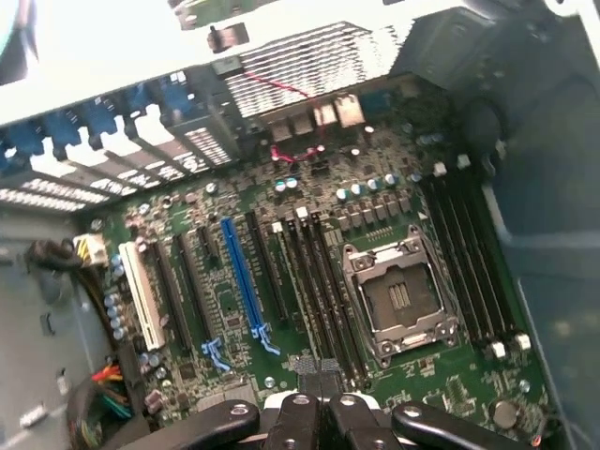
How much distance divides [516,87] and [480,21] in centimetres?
6.8

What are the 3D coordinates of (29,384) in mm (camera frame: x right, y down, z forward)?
(-159, 92, 216)

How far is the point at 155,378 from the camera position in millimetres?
300

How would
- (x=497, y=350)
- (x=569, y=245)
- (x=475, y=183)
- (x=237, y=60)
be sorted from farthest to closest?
(x=475, y=183)
(x=497, y=350)
(x=569, y=245)
(x=237, y=60)

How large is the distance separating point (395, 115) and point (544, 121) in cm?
11.9

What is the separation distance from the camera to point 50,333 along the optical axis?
245 millimetres

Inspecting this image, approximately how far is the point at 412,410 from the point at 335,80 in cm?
22.4

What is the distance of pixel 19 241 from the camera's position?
24.2 cm

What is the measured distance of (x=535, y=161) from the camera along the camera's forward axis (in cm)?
23.5

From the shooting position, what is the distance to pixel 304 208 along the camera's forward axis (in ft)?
0.943

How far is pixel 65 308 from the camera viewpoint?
26.5cm

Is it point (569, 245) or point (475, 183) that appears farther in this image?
point (475, 183)

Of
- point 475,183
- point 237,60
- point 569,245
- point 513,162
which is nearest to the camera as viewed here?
point 237,60

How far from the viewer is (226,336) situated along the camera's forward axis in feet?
0.988

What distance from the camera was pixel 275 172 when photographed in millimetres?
309

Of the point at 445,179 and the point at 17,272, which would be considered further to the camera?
the point at 445,179

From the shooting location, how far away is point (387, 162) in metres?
0.307

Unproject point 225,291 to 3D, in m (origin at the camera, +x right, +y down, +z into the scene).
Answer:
(-0.061, 0.051, 0.303)

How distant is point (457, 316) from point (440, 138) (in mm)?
146

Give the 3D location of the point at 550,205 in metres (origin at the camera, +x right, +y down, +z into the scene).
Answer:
(0.161, -0.015, 0.234)

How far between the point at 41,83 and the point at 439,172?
0.842ft

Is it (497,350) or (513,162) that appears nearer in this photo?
(513,162)

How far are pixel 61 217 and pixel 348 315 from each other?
0.241 m
